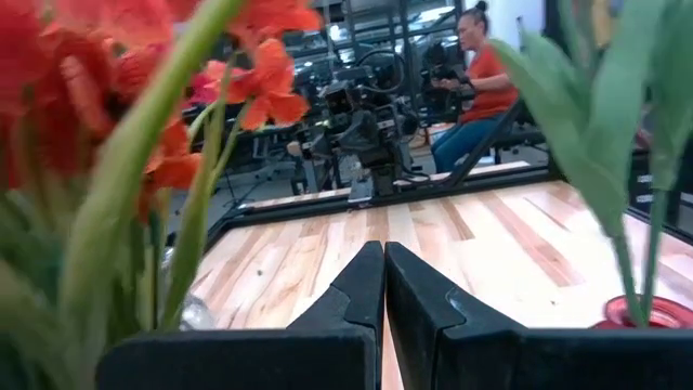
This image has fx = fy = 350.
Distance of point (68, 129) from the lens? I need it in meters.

0.073

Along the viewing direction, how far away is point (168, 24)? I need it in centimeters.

7.7

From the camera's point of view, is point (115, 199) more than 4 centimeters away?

yes

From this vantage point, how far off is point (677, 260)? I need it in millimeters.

404

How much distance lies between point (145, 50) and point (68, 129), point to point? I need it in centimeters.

2.3

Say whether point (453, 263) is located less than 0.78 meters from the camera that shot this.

yes

